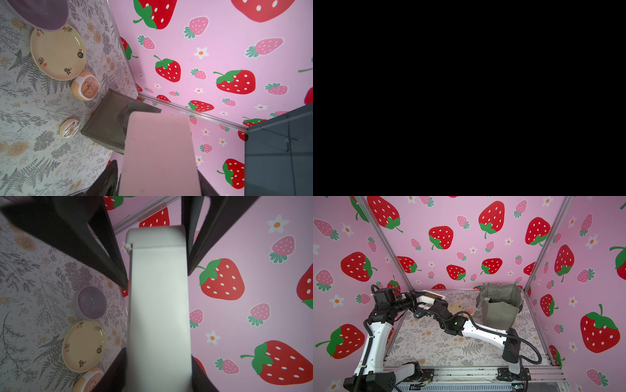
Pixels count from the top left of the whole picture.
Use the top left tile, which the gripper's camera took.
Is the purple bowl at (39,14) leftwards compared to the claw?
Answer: yep
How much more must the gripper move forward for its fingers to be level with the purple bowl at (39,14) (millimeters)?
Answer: about 260 millimeters
